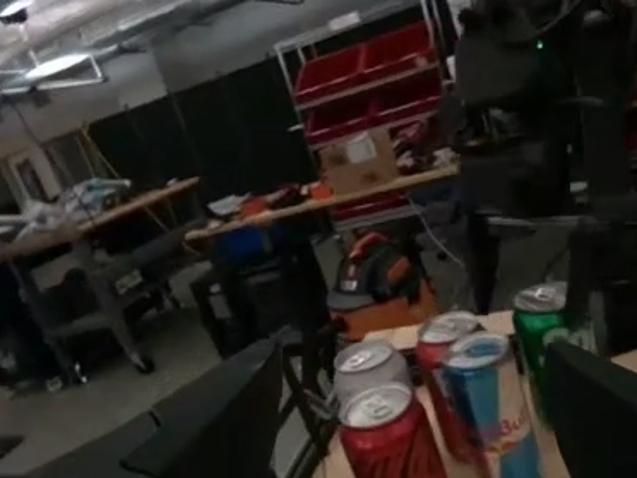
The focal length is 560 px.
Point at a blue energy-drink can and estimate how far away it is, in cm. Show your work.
Pixel: (480, 364)
Opposite edges: (468, 433), (528, 412)
Apparent size = √((528 − 468)² + (433 − 412)²) = 64 px
True size ≈ 4.6 cm
Distance = focal length × true size / apparent size = 560 × 4.6 / 64 = 40.2 cm
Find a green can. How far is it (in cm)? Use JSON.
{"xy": [541, 328], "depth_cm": 45.9}
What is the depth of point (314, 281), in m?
3.18
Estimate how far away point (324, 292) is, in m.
3.23
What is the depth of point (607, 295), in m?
0.63
